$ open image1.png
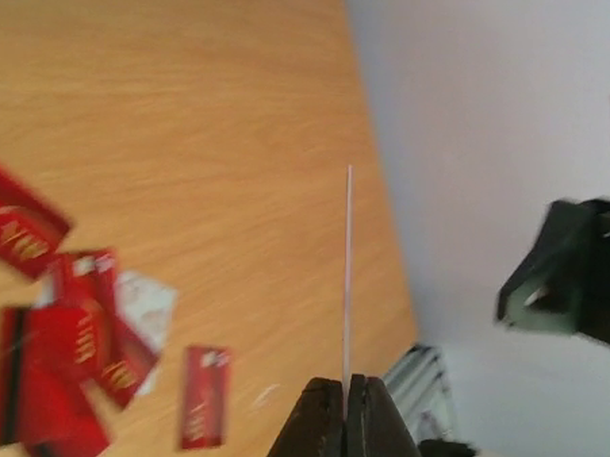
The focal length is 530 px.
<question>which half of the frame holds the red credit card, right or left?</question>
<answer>left</answer>
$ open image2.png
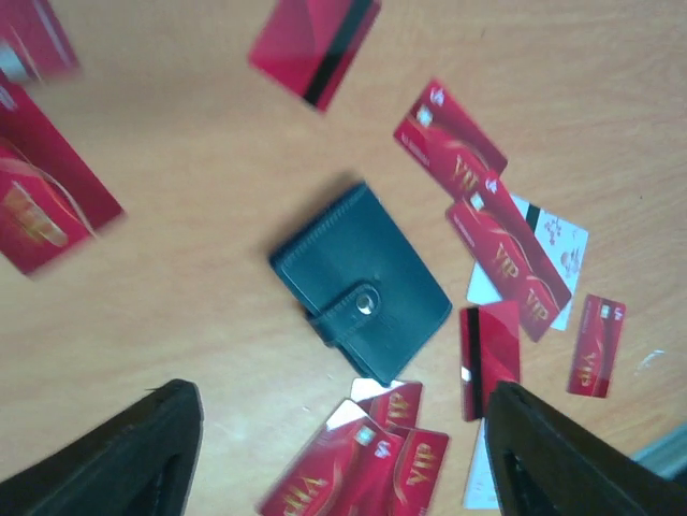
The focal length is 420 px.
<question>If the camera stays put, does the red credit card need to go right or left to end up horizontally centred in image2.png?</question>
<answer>left</answer>
